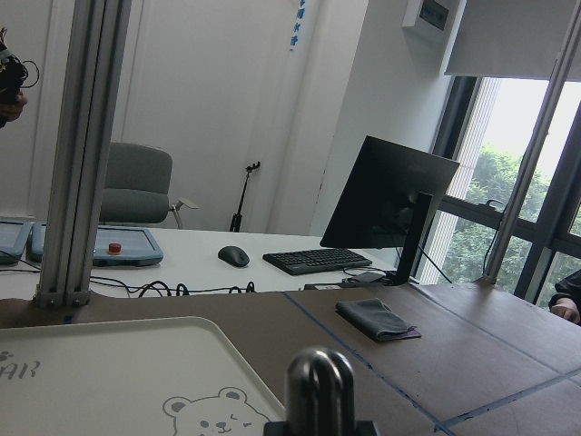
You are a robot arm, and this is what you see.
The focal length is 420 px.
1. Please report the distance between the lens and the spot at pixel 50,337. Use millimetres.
About 532 mm
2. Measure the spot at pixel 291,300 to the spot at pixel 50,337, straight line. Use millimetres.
About 432 mm
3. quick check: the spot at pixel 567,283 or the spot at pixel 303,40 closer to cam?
The spot at pixel 567,283
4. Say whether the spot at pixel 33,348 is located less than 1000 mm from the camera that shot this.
Yes
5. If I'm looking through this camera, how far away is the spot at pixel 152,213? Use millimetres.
About 2433 mm
